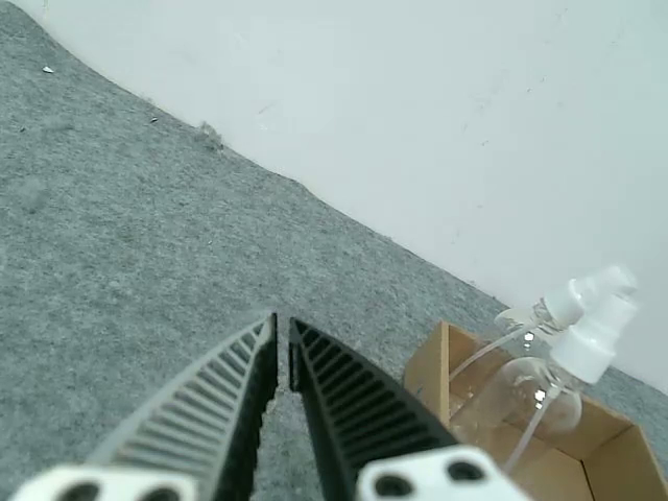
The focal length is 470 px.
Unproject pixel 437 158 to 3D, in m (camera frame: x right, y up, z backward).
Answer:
(0.101, 0.080, -0.418)

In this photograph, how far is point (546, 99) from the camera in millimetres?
373

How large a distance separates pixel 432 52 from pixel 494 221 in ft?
0.528

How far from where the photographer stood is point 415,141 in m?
0.414

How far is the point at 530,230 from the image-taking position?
432mm

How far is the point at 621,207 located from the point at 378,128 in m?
0.217

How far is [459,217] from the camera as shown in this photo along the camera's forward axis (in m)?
0.444

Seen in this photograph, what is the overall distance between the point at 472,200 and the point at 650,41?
0.173 metres

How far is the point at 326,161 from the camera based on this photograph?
444 mm

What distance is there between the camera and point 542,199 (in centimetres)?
41.5

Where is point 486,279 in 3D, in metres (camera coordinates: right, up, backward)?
(0.162, -0.031, -0.471)

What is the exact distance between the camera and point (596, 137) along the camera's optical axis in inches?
14.94

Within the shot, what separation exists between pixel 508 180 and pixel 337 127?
15.7cm

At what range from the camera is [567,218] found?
419 millimetres

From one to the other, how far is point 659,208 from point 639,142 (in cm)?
6.3

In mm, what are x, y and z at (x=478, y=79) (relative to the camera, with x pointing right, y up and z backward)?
(123, 134, -377)

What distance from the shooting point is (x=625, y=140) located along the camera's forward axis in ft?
1.234

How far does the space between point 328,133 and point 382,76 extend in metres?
0.069
